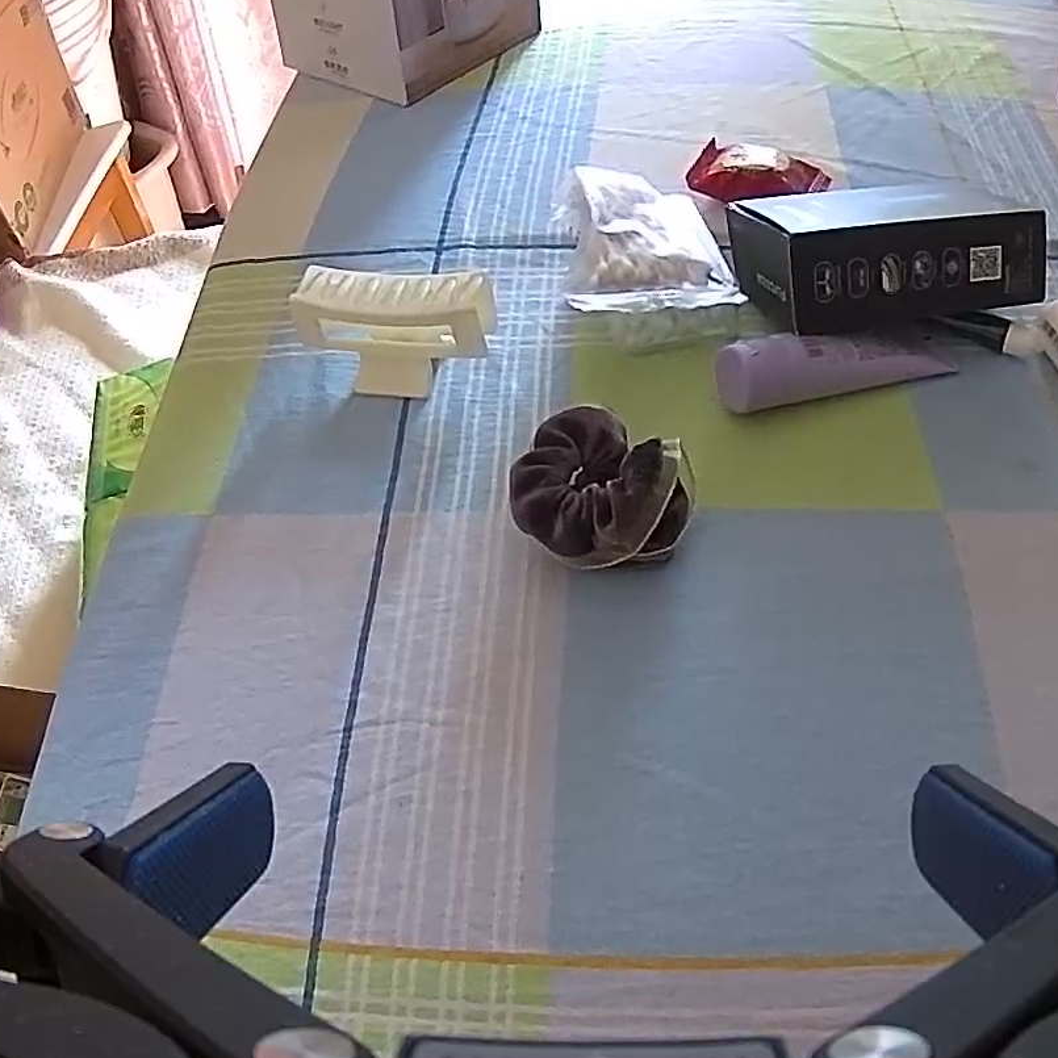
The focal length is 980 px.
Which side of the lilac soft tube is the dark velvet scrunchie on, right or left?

Left

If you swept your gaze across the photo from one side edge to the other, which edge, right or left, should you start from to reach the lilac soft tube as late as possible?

Left

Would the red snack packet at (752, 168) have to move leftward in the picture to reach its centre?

Yes

